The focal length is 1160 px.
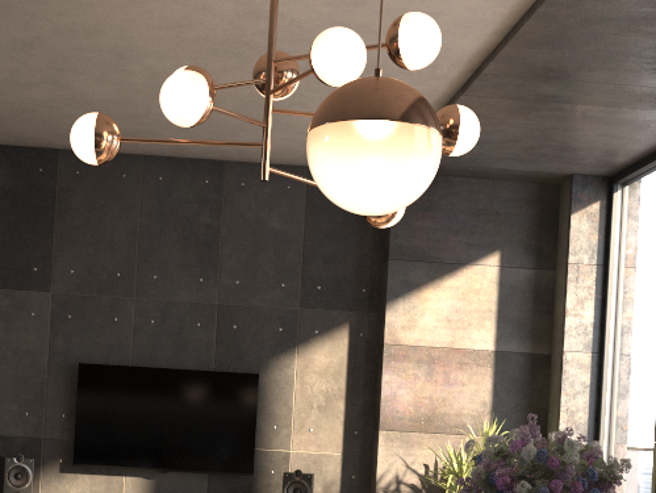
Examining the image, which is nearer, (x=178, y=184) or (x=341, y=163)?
(x=341, y=163)

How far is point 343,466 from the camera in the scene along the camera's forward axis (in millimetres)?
8173

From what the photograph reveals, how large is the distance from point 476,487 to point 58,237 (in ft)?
21.3

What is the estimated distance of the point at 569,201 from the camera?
322 inches

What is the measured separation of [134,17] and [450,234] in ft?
11.0

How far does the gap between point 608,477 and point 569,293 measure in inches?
242

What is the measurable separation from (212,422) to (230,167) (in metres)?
1.82

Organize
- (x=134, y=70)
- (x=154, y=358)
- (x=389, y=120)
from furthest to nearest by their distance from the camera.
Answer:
(x=154, y=358)
(x=134, y=70)
(x=389, y=120)

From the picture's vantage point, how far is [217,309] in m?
8.22

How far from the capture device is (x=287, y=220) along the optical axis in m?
8.40

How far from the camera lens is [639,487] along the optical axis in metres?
7.23

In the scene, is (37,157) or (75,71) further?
(37,157)

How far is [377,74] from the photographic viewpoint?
84.2 inches

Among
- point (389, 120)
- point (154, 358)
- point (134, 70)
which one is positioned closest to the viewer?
point (389, 120)

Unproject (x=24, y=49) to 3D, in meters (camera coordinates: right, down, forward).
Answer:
(-1.59, -1.02, 6.18)

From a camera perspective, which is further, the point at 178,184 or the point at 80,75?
the point at 178,184

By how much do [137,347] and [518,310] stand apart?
8.85ft

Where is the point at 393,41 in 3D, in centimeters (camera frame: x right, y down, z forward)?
(22, -68, 412)

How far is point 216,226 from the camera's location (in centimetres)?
832

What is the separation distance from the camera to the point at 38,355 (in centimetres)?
800

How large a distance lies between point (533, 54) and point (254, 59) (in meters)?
1.41

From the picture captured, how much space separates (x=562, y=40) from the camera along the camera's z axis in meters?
5.64

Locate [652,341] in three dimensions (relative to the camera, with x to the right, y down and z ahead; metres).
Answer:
(1.99, 0.59, 7.30)
